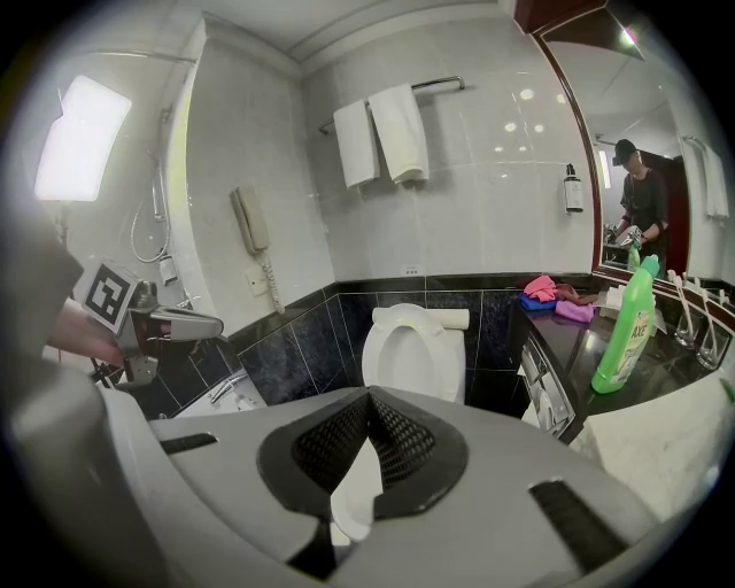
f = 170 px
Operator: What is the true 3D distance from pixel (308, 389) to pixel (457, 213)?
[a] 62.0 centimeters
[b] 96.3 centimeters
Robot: [b]
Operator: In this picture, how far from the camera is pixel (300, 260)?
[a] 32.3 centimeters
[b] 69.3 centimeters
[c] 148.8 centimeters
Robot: [b]
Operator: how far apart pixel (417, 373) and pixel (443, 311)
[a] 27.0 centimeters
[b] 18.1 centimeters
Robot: [a]
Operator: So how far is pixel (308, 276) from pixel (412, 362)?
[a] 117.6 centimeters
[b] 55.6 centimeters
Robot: [b]
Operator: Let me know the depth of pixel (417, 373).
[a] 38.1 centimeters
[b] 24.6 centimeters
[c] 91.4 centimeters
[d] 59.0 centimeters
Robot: [d]
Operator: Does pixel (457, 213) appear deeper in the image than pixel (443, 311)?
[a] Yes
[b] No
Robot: [b]
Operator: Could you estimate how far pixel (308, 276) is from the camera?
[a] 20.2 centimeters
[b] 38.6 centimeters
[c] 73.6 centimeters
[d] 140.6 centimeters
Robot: [c]
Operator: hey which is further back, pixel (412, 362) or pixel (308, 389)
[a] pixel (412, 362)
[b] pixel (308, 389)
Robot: [b]
